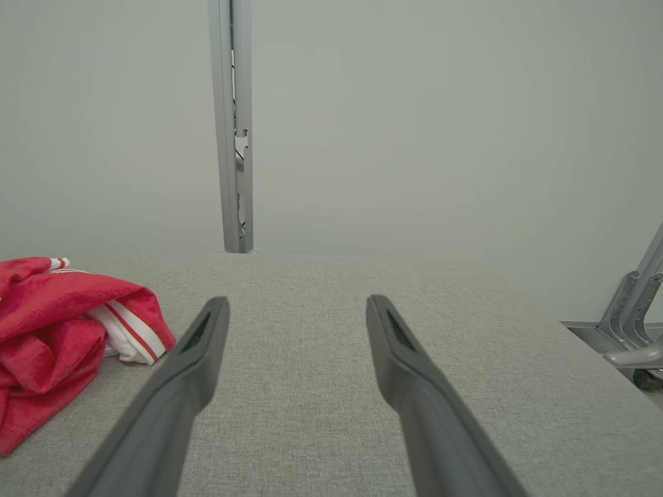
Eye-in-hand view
**Looking at this photo, is the spot at pixel (104, 32) farther from the camera than the spot at pixel (93, 293)?
A. Yes B. No**
A

**Which has the larger depth value, the spot at pixel (392, 41) or the garment located at (36, 324)?
A. the spot at pixel (392, 41) B. the garment located at (36, 324)**
A

**Is the spot at pixel (541, 404) nearer to the point the photo was taken from than the spot at pixel (537, 36)?
A. Yes B. No**
A

**Tell me if the spot at pixel (528, 237) is nearer to the camera than 130 centimeters.
A. Yes B. No**
A

**What distance separates the spot at pixel (178, 95) from the camera?
A. 30.8 centimeters B. 60.8 centimeters C. 15.6 centimeters**
B

**Next, the distance between the garment located at (36, 324) and the spot at pixel (104, 32).
A. 37.8 centimeters B. 59.5 centimeters**
B

